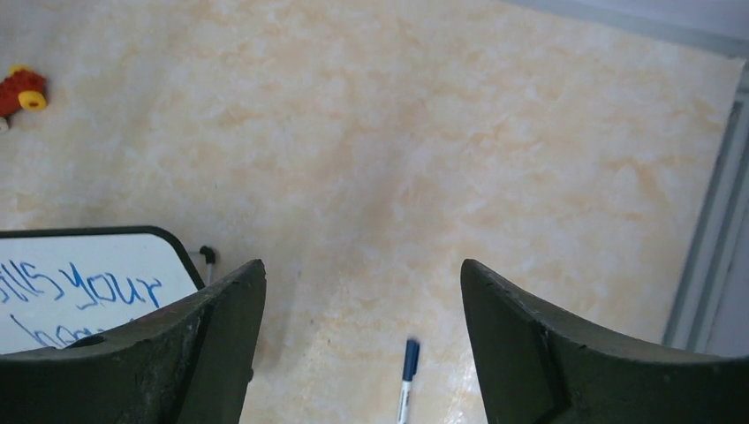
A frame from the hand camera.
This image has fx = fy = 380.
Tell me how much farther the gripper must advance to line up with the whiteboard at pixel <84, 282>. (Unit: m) 0.09 m
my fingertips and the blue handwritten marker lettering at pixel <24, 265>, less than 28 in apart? Yes
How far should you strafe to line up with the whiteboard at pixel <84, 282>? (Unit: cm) 25 cm to the left
